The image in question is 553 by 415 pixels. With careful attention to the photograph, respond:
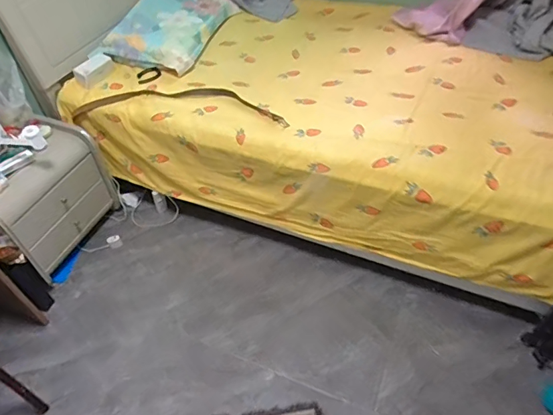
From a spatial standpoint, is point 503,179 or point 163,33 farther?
point 163,33

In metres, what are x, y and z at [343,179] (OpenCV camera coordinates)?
(0.213, -0.089, 1.354)

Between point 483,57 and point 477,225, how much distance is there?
2.457ft

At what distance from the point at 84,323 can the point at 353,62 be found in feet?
4.780

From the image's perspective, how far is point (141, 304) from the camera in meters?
1.590

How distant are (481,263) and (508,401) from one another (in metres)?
0.444

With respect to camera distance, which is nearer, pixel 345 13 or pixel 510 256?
pixel 510 256

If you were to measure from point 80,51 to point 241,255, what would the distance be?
3.391ft

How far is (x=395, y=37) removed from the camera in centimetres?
180.7

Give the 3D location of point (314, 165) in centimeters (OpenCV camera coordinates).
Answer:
(12.3, -13.6, 138.2)

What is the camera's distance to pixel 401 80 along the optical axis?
62.82 inches

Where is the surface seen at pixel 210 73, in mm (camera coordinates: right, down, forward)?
(-270, -550, 1736)

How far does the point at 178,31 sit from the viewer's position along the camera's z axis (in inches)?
68.41

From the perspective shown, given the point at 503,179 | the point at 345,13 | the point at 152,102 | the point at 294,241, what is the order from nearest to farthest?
1. the point at 503,179
2. the point at 152,102
3. the point at 294,241
4. the point at 345,13

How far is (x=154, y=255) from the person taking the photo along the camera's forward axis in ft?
5.595

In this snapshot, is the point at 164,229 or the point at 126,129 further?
the point at 164,229

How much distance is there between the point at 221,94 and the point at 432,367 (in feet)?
3.990

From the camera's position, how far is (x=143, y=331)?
1522 mm

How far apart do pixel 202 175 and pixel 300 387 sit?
82.2 centimetres

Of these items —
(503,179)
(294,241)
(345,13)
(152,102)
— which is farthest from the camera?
(345,13)

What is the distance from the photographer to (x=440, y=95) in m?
1.554

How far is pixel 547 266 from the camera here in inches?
49.81

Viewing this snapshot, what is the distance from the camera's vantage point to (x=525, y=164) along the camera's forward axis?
131.5 cm
